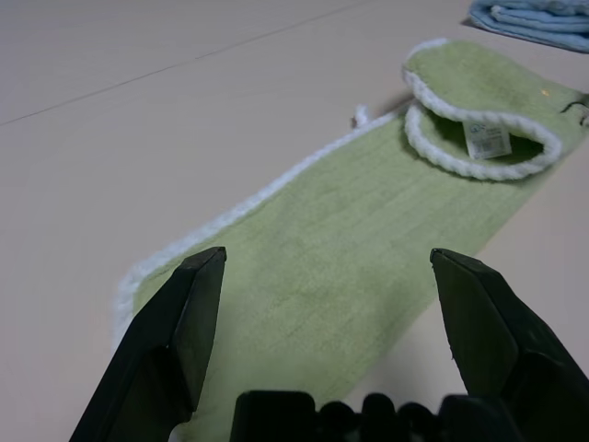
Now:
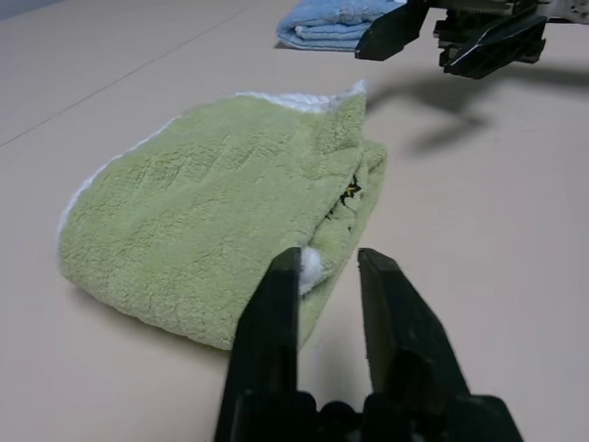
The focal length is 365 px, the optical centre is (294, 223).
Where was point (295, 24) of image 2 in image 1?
[494, 3]
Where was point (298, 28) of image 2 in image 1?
[496, 7]
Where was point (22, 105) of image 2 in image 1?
[214, 23]
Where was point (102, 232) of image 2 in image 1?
moved
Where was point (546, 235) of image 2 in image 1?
out of view
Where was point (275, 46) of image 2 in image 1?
[462, 22]
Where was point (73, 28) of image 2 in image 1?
out of view
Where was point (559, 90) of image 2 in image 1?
out of view
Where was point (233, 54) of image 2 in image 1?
[414, 20]
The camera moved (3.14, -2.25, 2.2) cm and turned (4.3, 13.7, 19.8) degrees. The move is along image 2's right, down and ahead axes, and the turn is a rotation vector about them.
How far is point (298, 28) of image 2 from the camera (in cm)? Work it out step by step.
In image 1: (496, 7)
Lens distortion: small
Without the rotation = (496, 7) rotated by (-4.3, -13.7, -19.8) degrees = (321, 21)
Disparity in x = 321 - 298 = 23 px
Pixels from centre = 321 - 294 = 27 px
Depth = (focal length * move right - pixels from centre * move ahead) / disparity = (365 * 3.14 - 27 * 2.2) / 23 = (1146.1 - 59.4) / 23 = 1086.7 / 23 = 47.2 cm
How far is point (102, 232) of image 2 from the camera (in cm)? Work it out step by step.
In image 1: it moved, so can't triangulate
Estimated depth ≈ 18.0 cm
